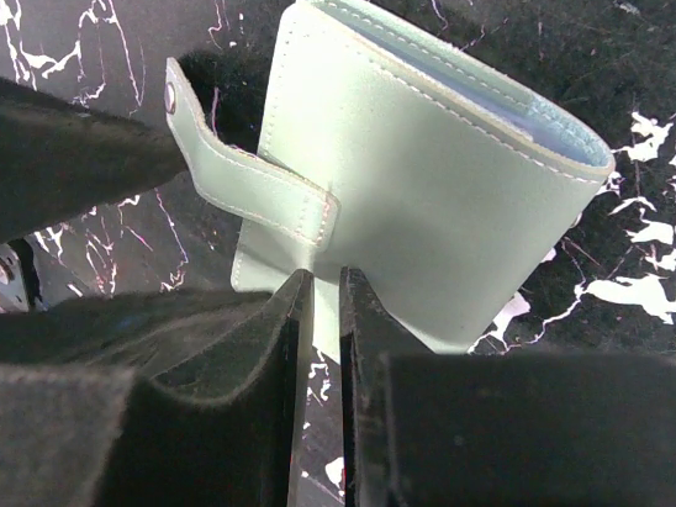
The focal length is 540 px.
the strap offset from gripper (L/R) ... Left 1.7 centimetres.
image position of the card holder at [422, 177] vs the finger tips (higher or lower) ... Higher.
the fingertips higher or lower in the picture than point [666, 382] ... Higher.
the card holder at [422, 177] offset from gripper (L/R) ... Right 2.3 centimetres.
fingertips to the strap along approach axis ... 1.4 centimetres.
